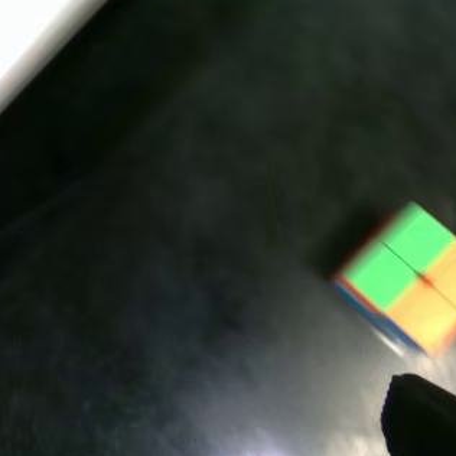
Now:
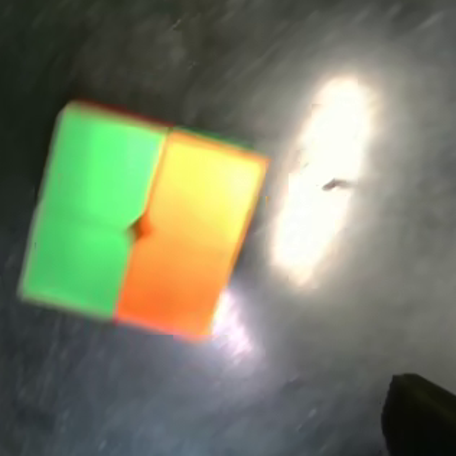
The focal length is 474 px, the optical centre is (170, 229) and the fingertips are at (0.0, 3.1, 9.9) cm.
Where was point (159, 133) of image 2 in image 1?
[452, 236]
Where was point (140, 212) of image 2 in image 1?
[427, 269]
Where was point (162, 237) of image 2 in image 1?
[434, 290]
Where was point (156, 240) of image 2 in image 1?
[431, 289]
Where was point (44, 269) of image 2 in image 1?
[360, 267]
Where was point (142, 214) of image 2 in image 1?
[428, 270]
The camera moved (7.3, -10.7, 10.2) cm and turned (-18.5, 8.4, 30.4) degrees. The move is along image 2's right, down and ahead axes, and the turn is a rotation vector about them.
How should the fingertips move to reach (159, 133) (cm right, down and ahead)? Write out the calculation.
In image 1: (452, 236)
Lens distortion: small
With the camera's turn undone = (452, 236) rotated by (18.5, -8.4, -30.4) degrees = (313, -43)
Shift in y = -43 − 133 = -176 px
Pixels from centre = -43 − 229 = -272 px
Depth = (focal length × move down − pixels from centre × move ahead) ÷ shift = (474 × (-10.7) − (-272) × 10.2) ÷ (-176) = (-5071.8 − (-2774.4)) ÷ (-176) = -2297.4 ÷ (-176) = 13.1 cm
Right of the camera = (x − centre x) × depth ÷ focal length = (159 − 170) × 13.1 ÷ 474 = -0.3 cm
Down from the camera = (y − centre y) × depth ÷ focal length = (133 − 229) × 13.1 ÷ 474 = -2.7 cm
From the fingertips = (right, down, depth) − fingertips = (-0.3, -2.7, 13.1) − (0.0, 3.1, 9.9) = (-0.3, -5.8, 3.2) cm
Between the fingers? no
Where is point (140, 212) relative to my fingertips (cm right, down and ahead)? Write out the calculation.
In image 1: (427, 269)
Lens distortion: small
With the camera's turn undone = (427, 269) rotated by (18.5, -8.4, -30.4) degrees = (305, 3)
Shift in y = 3 − 212 = -209 px
Pixels from centre = 3 − 229 = -226 px
Depth = (focal length × move down − pixels from centre × move ahead) ÷ shift = (474 × (-10.7) − (-226) × 10.2) ÷ (-209) = (-5071.8 − (-2305.2)) ÷ (-209) = -2766.6 ÷ (-209) = 13.2 cm
Right of the camera = (x − centre x) × depth ÷ focal length = (140 − 170) × 13.2 ÷ 474 = -0.8 cm
Down from the camera = (y − centre y) × depth ÷ focal length = (212 − 229) × 13.2 ÷ 474 = -0.5 cm
From the fingertips = (right, down, depth) − fingertips = (-0.8, -0.5, 13.2) − (0.0, 3.1, 9.9) = (-0.8, -3.6, 3.3) cm
Between the fingers? no
